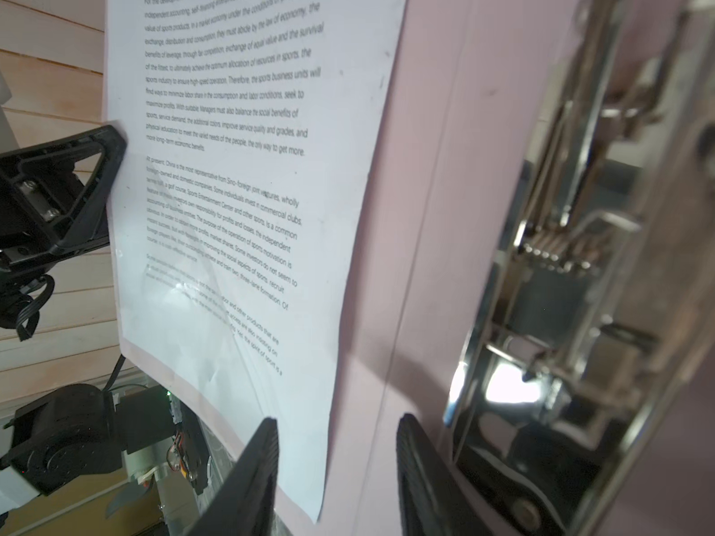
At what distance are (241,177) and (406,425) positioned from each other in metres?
0.113

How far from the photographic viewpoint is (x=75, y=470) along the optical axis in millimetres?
271

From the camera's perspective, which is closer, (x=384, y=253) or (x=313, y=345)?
(x=384, y=253)

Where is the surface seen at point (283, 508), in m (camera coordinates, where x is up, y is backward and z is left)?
(-0.126, -0.166, 0.042)

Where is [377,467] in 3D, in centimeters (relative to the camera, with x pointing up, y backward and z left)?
(-7.2, -11.7, -0.7)

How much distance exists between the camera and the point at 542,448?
0.075m

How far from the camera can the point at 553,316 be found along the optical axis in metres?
0.070

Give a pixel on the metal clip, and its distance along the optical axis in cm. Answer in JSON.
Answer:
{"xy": [595, 259], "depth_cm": 6.4}

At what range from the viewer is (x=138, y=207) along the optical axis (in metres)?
0.190

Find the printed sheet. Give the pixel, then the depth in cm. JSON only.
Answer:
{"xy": [224, 301], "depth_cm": 15.9}

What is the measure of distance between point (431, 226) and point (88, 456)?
38.8 cm

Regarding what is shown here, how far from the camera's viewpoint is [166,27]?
5.80 inches

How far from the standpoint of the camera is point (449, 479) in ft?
0.229

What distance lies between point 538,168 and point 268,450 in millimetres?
92

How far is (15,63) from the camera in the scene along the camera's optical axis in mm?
338

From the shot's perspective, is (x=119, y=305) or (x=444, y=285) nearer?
(x=444, y=285)

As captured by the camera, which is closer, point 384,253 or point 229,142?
point 384,253

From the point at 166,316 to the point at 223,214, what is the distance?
10.3 centimetres

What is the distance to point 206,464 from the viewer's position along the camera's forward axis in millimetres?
299
